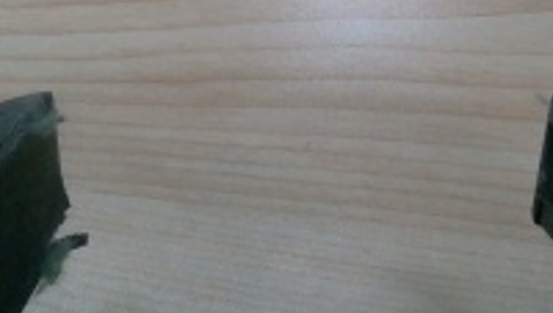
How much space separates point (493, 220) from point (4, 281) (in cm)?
9.8

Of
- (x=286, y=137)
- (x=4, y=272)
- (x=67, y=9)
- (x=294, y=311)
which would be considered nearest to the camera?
(x=4, y=272)

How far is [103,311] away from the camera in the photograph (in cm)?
11.7

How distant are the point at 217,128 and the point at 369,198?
0.04 meters

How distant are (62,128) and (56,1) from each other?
46 millimetres

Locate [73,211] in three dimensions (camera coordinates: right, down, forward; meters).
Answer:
(-0.043, 0.012, 0.128)

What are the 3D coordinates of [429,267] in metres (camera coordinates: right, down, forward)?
(0.031, 0.022, 0.125)

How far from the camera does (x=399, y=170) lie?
0.453ft

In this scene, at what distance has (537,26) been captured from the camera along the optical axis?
16.6cm

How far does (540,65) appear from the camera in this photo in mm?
158

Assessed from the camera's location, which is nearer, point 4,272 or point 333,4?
point 4,272

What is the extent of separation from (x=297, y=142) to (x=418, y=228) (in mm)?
33

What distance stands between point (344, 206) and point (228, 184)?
0.03 meters

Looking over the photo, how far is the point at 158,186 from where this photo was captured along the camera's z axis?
13.2 cm

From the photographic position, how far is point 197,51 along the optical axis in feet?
0.51

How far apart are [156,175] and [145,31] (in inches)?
1.80

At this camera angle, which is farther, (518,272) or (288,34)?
(288,34)

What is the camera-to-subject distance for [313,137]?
0.14 m

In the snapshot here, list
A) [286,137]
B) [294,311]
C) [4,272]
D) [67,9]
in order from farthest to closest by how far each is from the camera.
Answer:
1. [67,9]
2. [286,137]
3. [294,311]
4. [4,272]

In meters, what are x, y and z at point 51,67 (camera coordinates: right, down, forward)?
(-0.058, -0.023, 0.150)

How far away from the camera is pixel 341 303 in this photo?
0.394ft

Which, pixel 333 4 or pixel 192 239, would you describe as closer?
pixel 192 239

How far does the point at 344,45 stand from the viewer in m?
0.16
